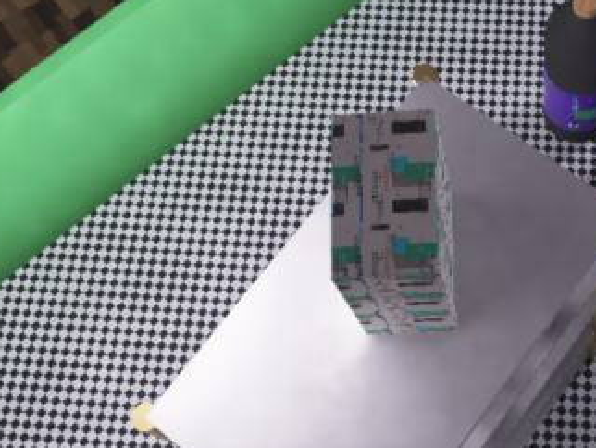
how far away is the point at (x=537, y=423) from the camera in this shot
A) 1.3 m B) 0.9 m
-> A
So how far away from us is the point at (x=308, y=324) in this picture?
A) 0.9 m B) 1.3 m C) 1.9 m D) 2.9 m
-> A
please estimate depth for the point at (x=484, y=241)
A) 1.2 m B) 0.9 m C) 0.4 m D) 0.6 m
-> B
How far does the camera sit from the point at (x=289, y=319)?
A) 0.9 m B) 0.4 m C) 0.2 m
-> A
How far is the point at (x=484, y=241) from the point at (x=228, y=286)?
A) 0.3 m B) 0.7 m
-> B
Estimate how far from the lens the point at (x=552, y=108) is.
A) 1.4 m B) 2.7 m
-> A
